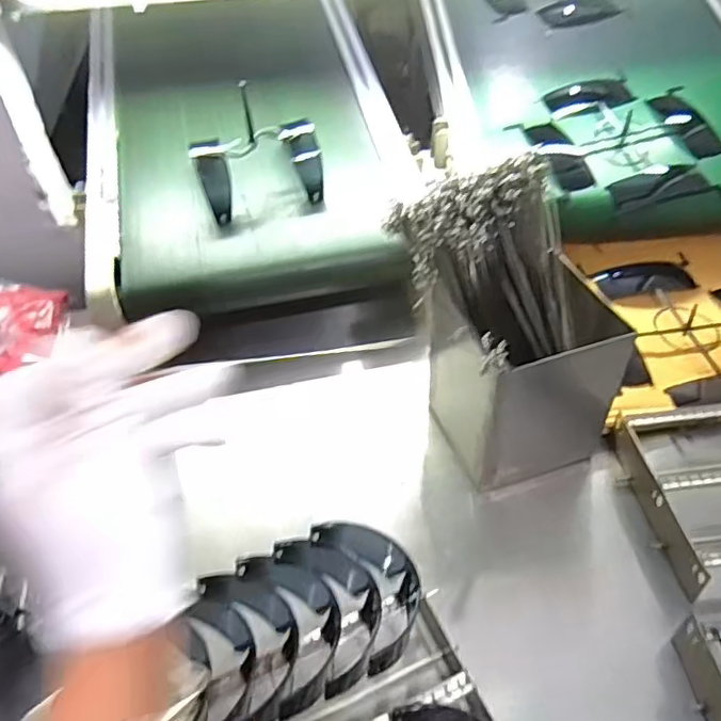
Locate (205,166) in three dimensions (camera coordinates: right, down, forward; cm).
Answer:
(-21.9, -27.3, 86.5)

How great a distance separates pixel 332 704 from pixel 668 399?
1.776 ft

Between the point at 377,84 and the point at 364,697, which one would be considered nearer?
the point at 364,697

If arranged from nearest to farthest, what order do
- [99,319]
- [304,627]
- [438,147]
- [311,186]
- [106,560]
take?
[106,560] → [304,627] → [99,319] → [311,186] → [438,147]

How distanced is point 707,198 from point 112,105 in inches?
37.51

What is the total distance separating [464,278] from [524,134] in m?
0.540

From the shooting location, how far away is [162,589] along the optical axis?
0.280 metres

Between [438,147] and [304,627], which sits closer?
[304,627]

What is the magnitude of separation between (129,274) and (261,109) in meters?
0.395

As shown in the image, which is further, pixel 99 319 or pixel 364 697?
pixel 99 319

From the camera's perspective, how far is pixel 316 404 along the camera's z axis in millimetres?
808

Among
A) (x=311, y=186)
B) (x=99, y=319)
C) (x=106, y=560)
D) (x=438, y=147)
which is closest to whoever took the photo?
(x=106, y=560)

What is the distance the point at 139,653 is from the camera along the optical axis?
26.7 cm

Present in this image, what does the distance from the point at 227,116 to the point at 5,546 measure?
89.8cm

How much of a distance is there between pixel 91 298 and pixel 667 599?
0.768 m

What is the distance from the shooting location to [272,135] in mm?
887

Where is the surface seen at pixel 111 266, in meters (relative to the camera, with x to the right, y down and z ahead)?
(-0.337, -0.128, 0.832)

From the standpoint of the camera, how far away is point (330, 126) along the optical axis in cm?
101.0

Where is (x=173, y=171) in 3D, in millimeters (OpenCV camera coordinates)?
(-288, -292, 947)

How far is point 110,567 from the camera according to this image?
0.881 ft

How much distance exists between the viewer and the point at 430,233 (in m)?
0.545

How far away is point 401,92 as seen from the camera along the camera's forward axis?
1102mm

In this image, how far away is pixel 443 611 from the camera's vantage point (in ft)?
2.668
